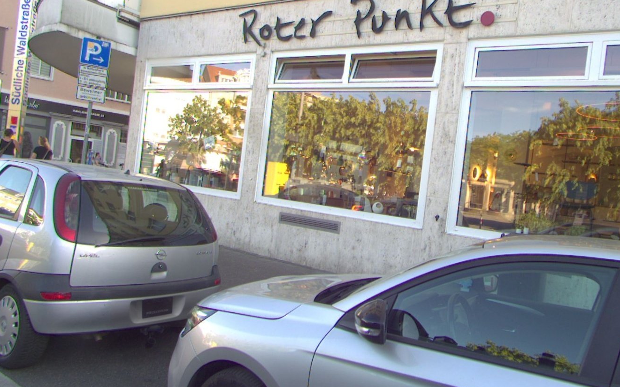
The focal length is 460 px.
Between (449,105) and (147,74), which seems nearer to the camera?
(449,105)

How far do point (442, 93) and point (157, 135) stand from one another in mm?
6921

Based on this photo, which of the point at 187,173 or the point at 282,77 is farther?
the point at 187,173

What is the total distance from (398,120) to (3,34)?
21.6 m

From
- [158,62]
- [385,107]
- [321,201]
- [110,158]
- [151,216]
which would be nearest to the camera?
[151,216]

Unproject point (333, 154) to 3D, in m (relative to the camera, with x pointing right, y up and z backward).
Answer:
(1.57, 2.40, -29.78)

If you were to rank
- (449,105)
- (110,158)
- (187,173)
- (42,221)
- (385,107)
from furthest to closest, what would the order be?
(110,158) > (385,107) > (187,173) > (449,105) > (42,221)

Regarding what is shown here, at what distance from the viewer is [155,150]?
10882 mm

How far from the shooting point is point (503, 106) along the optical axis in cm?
1101

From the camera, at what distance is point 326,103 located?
610 inches

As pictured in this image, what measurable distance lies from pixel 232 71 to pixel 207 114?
1.43 meters

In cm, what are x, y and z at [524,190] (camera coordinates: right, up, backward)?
(528, 6, -1084)

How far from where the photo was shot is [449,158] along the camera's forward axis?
6240 mm

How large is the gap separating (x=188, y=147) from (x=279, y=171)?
2779 millimetres

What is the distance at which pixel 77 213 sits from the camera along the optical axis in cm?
363

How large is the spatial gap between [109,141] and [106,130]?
22.3 inches

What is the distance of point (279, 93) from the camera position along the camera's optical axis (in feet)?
27.8

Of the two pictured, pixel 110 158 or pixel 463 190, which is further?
pixel 110 158

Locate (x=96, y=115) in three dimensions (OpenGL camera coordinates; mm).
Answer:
(-11358, 4051, -26572)

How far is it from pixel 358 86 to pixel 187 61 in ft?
13.9

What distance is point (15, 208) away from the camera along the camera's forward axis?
3.86m

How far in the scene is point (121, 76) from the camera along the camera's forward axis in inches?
538

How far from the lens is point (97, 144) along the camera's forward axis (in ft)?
88.2
